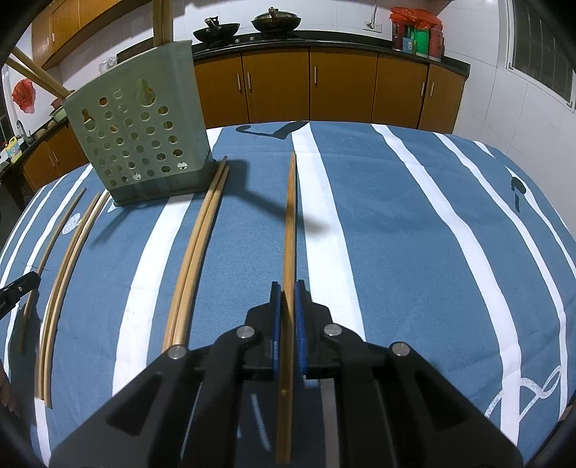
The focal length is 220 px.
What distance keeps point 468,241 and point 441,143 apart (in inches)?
8.87

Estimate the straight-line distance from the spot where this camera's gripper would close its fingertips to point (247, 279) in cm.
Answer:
2.7

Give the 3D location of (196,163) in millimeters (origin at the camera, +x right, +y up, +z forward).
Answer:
(-79, 62, 176)

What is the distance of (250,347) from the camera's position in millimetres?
72

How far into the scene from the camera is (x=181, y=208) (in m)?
0.181

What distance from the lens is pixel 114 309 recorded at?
117 mm

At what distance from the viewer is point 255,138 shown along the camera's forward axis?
0.262 meters

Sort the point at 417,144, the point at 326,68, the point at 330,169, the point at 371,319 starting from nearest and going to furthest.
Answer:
the point at 371,319 → the point at 330,169 → the point at 417,144 → the point at 326,68

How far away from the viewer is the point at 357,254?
0.143 metres

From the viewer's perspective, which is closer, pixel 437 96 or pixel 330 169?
pixel 330 169

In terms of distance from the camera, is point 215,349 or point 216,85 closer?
point 215,349

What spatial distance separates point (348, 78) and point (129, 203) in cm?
128.9

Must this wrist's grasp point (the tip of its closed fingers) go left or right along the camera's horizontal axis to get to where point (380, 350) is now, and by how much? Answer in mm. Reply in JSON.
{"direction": "right", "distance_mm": 33}

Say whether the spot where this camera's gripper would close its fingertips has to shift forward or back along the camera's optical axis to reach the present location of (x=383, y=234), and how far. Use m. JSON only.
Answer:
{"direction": "forward", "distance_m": 0.025}

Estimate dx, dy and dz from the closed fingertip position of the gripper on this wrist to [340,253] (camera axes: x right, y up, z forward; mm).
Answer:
(34, 24, 15)

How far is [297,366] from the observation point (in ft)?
0.325

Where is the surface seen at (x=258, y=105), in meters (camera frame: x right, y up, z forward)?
(-0.164, 0.750, 1.124)

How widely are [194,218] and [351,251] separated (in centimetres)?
12.5

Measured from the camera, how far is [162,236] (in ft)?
0.527

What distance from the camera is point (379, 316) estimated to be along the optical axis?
11.4 centimetres

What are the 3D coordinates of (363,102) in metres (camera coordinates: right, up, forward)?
(0.464, 0.804, 1.109)

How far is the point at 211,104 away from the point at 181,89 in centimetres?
121.6

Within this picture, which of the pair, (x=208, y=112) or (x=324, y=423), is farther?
(x=208, y=112)

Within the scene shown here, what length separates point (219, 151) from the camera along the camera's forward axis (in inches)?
9.64

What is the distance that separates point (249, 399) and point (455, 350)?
0.122 m

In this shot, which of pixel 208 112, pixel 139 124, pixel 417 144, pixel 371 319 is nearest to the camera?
pixel 371 319

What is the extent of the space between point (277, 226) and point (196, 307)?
8.0 centimetres
